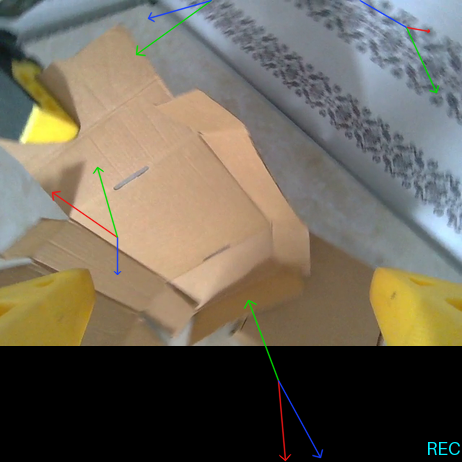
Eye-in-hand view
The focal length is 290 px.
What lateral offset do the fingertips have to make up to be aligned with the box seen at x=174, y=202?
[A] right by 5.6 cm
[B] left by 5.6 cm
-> B
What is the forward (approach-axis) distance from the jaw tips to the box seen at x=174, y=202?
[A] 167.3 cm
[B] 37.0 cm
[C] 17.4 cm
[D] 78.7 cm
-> C
